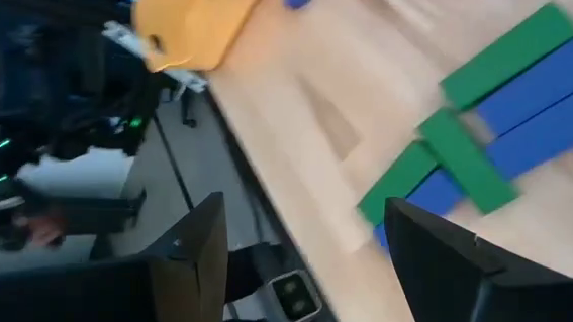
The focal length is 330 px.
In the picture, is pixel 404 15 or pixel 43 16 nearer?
pixel 404 15

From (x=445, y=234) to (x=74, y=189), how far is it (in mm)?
3420

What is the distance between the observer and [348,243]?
30.0 cm

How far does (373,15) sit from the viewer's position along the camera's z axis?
276mm

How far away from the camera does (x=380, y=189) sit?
0.259m

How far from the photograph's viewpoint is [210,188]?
210.2 centimetres

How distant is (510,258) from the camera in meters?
0.064

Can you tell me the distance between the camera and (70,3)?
1.384 ft

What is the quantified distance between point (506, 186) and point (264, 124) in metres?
0.255

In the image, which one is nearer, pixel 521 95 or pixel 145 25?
pixel 521 95

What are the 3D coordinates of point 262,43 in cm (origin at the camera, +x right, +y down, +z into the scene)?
(-2.8, -13.8, 38.5)

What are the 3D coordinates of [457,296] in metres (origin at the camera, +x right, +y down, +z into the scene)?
(0.035, 0.028, 0.066)

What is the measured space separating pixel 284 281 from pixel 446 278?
10.21 inches

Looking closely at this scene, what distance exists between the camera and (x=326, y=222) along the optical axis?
0.317m

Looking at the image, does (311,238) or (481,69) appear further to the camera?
(311,238)

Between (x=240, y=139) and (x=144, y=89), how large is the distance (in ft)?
1.031

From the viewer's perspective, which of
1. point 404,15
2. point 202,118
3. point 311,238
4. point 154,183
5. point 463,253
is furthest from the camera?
point 154,183

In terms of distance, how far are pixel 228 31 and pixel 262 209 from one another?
22.0 cm

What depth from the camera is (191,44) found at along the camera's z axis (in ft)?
1.575

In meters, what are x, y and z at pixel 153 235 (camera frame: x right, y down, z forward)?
(-1.108, 0.621, 2.781)

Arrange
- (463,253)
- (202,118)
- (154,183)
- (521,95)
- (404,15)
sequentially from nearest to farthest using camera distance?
(463,253), (521,95), (404,15), (202,118), (154,183)

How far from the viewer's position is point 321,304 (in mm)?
314

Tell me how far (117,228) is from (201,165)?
154.9 centimetres
